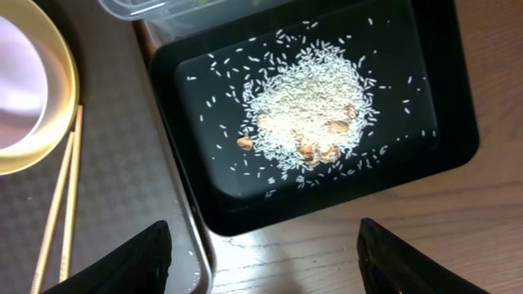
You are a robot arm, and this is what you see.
<question>Where do I need to move, side to side and up and down, to be pointing at the black tray near (x=411, y=35)?</question>
<answer>15.3 centimeters right / 6.2 centimeters up</answer>
<question>Along the approach direction, how far is the yellow plate near (x=19, y=158) past the fingertips?</question>
<answer>16.9 centimeters</answer>
<question>Left of the end effector or right of it, where's the yellow plate near (x=19, y=158)?</question>
<answer>left</answer>
